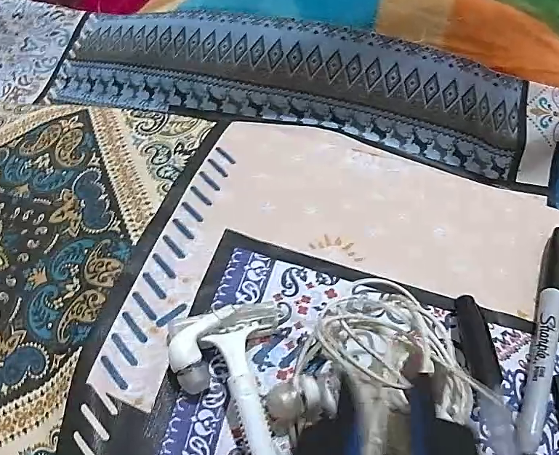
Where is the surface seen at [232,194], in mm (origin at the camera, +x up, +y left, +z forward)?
(16, 22, 207)

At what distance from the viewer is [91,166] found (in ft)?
0.708

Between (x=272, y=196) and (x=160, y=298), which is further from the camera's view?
(x=272, y=196)

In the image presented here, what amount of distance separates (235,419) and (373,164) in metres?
0.147

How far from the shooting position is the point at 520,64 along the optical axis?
0.927ft

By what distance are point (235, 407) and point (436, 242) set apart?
0.400 feet

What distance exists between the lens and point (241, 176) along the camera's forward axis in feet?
0.704

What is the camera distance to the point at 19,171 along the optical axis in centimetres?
21.3

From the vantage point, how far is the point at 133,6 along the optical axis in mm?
366

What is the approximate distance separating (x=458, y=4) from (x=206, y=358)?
29.3 centimetres

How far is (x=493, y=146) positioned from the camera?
0.292 m

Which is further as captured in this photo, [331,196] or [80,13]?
[80,13]

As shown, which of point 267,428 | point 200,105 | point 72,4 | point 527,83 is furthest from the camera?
point 72,4

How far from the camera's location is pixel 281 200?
0.681 ft

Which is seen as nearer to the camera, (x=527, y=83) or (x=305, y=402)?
(x=305, y=402)

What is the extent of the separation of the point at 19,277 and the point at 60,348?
0.043 m

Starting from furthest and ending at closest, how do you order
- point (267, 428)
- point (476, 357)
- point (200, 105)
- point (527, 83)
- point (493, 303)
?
point (200, 105) → point (527, 83) → point (493, 303) → point (476, 357) → point (267, 428)

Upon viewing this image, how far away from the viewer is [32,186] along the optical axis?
8.12 inches

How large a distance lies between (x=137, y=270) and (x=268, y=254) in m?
0.055

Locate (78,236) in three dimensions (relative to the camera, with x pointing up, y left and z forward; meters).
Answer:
(-0.002, 0.092, 0.188)

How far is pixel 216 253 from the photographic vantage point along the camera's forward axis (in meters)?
0.186

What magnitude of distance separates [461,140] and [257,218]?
0.184 metres

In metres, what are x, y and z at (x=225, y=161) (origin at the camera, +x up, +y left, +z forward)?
(0.032, 0.027, 0.220)
